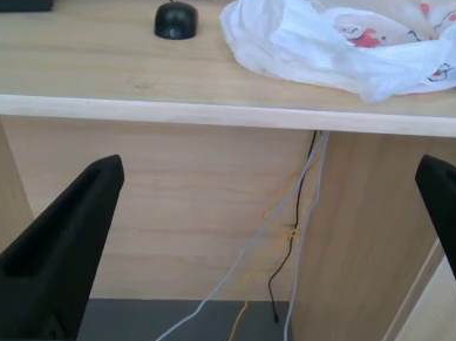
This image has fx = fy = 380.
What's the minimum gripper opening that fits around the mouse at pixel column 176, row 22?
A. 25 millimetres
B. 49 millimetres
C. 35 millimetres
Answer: B
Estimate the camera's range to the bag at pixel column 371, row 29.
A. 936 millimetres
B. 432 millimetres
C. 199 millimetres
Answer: B
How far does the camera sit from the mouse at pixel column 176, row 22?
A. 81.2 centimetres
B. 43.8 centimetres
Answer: B
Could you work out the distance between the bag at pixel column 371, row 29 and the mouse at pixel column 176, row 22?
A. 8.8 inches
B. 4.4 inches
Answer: A
